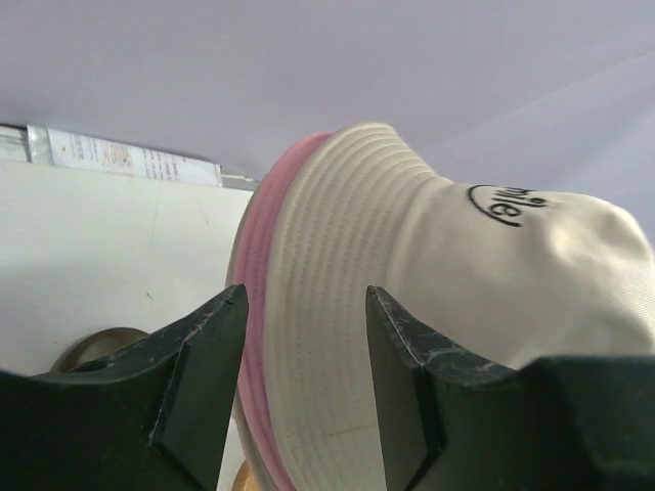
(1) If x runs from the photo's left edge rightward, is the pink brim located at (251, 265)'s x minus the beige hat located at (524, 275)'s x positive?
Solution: no
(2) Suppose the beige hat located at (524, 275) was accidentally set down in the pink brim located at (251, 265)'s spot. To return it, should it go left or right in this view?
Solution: right
